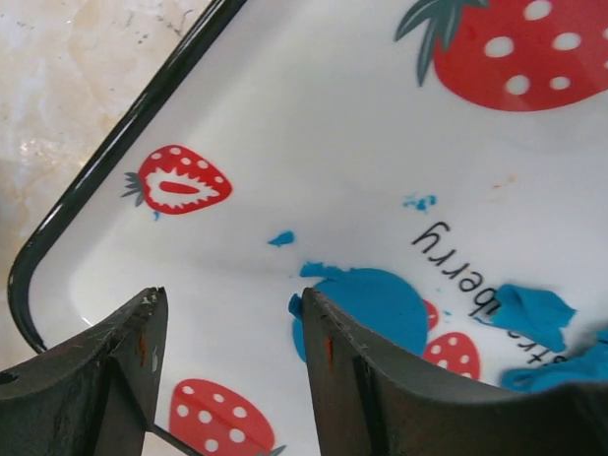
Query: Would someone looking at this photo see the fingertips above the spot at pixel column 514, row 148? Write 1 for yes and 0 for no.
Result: 0
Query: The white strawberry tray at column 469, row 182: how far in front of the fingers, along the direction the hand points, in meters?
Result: 0.051
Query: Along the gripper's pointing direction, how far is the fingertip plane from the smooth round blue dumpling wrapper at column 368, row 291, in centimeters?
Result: 2.7
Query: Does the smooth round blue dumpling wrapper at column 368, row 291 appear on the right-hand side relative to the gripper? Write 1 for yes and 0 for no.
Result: 1
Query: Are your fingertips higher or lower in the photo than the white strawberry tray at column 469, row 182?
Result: lower
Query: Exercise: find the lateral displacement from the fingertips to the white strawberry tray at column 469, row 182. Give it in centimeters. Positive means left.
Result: -9.9
